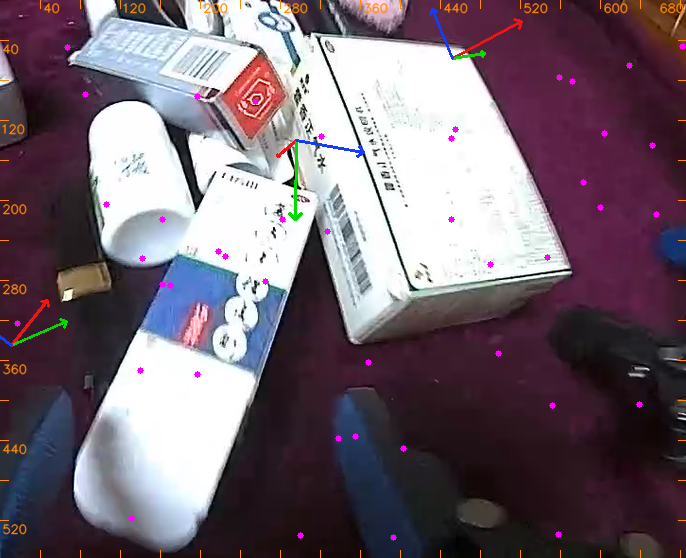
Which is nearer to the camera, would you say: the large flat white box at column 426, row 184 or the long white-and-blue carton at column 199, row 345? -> long white-and-blue carton
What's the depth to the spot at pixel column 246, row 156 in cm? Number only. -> 20.0
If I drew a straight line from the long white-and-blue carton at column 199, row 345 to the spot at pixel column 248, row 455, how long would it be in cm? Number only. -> 4.3
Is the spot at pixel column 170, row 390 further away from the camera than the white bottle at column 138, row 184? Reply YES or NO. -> NO.
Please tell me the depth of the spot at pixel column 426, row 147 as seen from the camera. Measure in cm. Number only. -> 19.2
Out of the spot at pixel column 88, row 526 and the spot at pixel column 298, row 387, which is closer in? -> spot at pixel column 88, row 526
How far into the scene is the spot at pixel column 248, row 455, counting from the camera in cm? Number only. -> 17.1
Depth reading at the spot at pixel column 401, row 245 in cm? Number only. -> 16.9
